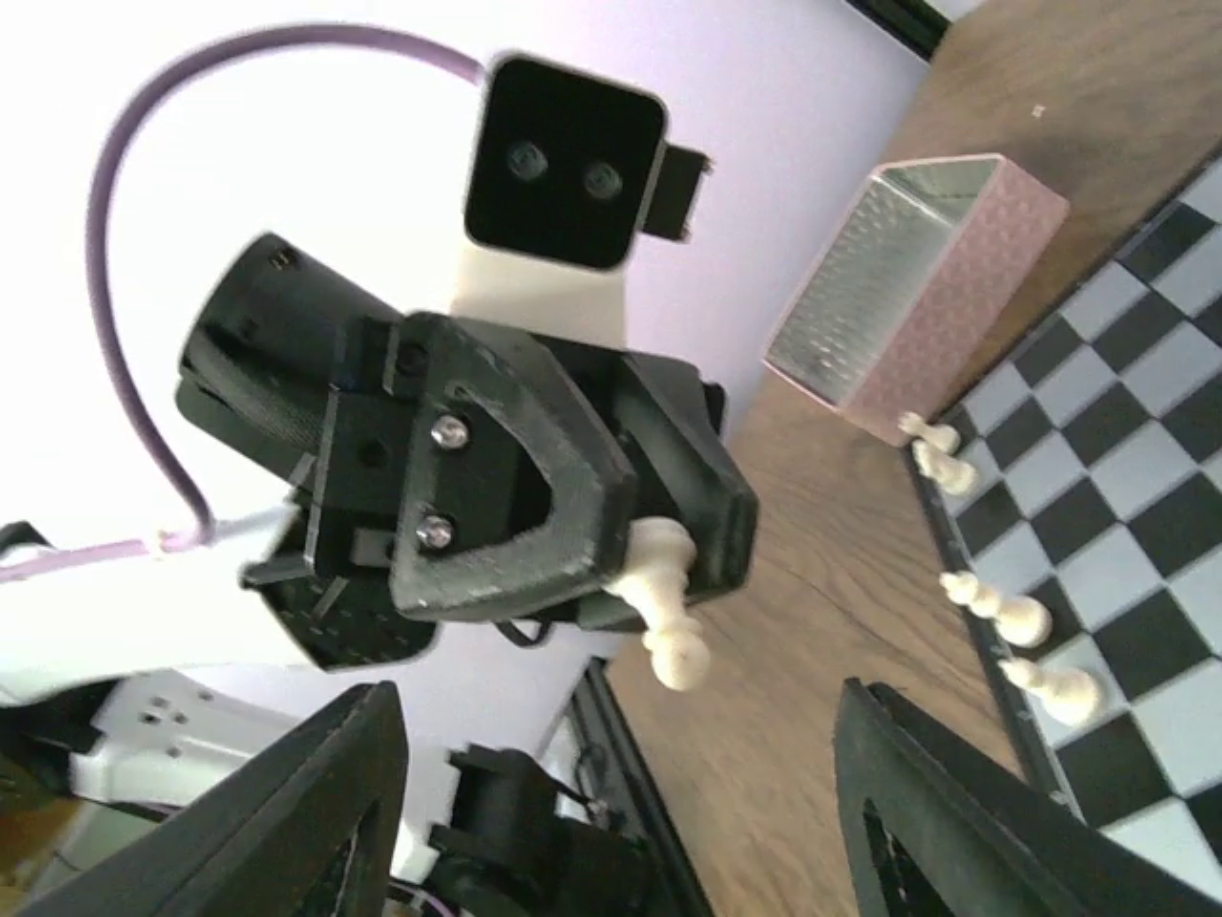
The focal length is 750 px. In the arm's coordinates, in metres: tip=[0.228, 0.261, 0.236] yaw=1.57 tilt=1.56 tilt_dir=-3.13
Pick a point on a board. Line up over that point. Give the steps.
Board: at (1093, 428)
Where the gripper would land: below the image
Gap right in the image ≈ 0.061 m
Gap up in the image ≈ 0.220 m
Image right, in the arm's axes = (cos(yaw), sin(yaw)) = (cos(1.57), sin(1.57)) = (0.001, 1.000)
Image up, in the arm's axes = (-sin(yaw), cos(yaw)) = (-1.000, 0.001)
Move = gap right × image right + gap up × image up = 0.061 × (0.001, 1.000) + 0.220 × (-1.000, 0.001) = (-0.220, 0.061) m
New position = tip + move = (0.228, 0.261) + (-0.220, 0.061) = (0.008, 0.322) m
Length of the move = √((-0.220)² + 0.061²) = 0.228 m
Lined up before the move (within 0.02 m)? 0.228 ≥ 0.02, so no
